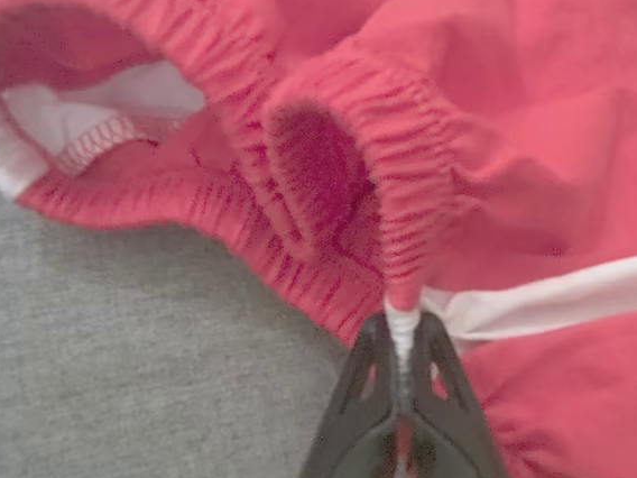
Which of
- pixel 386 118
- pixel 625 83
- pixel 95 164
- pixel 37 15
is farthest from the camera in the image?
pixel 625 83

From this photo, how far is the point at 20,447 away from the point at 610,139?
0.504ft

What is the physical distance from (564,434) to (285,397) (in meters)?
0.061

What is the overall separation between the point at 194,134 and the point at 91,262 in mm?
38

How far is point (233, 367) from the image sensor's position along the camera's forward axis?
0.126 meters

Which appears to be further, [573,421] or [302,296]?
[302,296]

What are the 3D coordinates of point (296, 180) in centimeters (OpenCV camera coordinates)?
(-0.4, -1.1, 11.0)

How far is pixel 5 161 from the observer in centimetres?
12.4

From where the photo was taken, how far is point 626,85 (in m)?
0.158

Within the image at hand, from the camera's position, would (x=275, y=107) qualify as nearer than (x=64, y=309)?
Yes

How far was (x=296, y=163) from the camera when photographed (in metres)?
0.108

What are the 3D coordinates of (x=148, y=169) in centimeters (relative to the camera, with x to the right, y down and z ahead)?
(-3.9, -1.6, 13.5)

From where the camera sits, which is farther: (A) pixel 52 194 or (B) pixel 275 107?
(A) pixel 52 194

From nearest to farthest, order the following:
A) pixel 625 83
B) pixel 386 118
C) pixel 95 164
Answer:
pixel 386 118, pixel 95 164, pixel 625 83

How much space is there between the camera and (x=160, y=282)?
5.25 inches

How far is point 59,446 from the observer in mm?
114

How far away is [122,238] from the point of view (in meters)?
0.137

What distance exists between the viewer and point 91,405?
11.8 cm

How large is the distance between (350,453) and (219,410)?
0.058 meters

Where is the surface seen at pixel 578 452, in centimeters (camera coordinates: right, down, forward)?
(4.7, 3.9, 9.2)

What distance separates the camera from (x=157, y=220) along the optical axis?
0.124m

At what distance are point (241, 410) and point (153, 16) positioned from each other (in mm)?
81

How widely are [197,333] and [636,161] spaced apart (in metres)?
0.124
